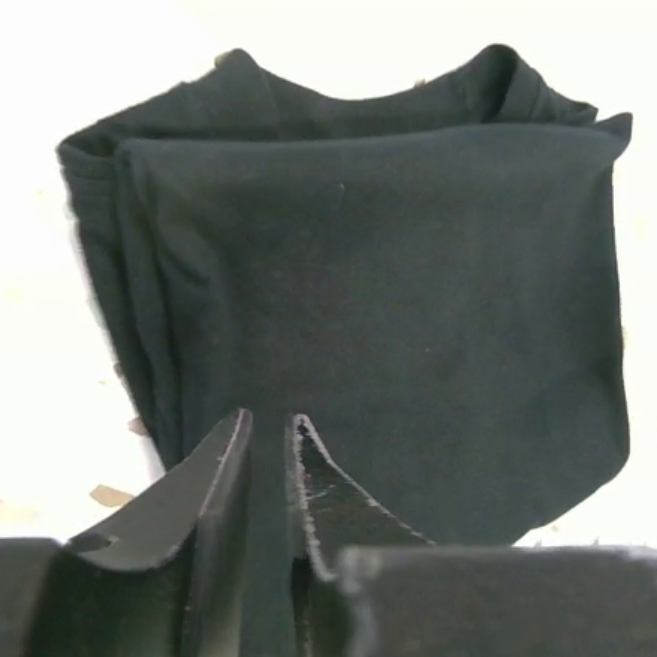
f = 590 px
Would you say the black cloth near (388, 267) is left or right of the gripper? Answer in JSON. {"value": "right"}
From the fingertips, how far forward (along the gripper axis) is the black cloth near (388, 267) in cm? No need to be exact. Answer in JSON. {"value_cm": 9}
